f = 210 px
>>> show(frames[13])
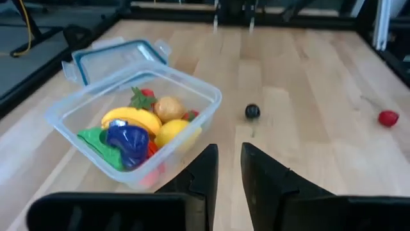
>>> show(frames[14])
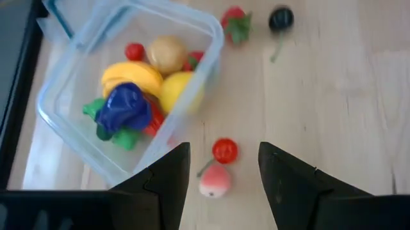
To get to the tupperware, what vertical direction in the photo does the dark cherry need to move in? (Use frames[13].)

up

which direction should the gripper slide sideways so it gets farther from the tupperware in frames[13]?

right

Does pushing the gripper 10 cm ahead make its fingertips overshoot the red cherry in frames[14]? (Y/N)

Y

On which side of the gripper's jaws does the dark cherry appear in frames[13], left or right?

right

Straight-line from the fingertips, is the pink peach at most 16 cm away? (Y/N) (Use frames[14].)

Y

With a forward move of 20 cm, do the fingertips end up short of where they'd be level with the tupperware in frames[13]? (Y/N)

Y

